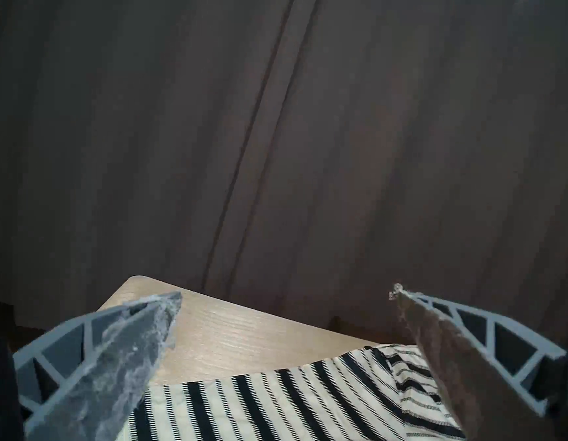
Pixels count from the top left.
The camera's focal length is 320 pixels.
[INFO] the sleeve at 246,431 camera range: 11.4 inches.
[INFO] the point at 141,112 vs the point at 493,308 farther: The point at 493,308.
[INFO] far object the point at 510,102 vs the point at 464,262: The point at 464,262.
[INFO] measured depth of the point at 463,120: 37.9 inches.
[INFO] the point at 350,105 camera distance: 37.7 inches.
